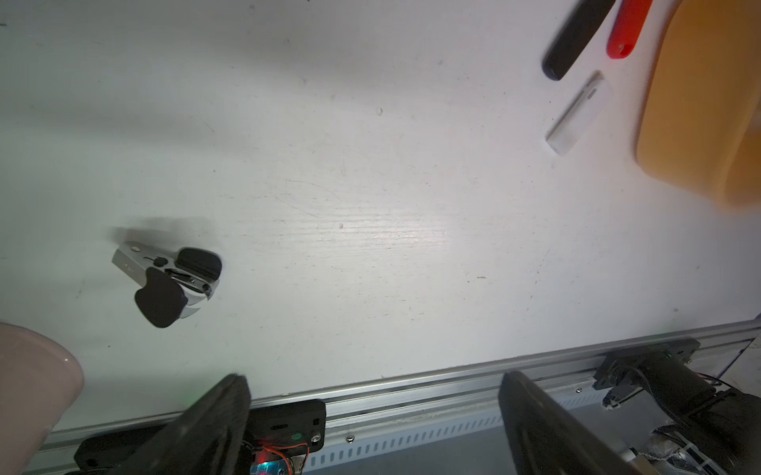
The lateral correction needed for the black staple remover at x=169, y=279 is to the left.
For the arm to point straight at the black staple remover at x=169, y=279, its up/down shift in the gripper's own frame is 0.3 centimeters up.
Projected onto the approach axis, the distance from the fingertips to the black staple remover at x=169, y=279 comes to 5.6 centimeters.
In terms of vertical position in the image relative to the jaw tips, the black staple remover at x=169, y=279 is further up.
